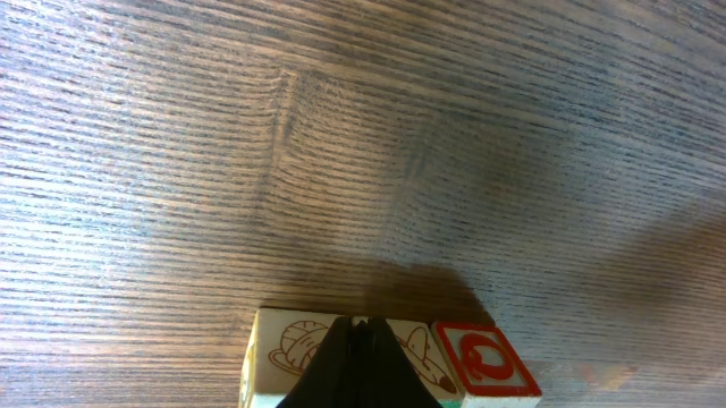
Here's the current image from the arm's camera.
Q1. Should the end effector go left or right so it's aligned with the red-edged pale cube @ 495,381?
A1. Right, as far as I can tell.

Q2. how far ahead along the gripper direction is the red-edged pale cube @ 495,381
A2. 0.7 cm from the fingertips.

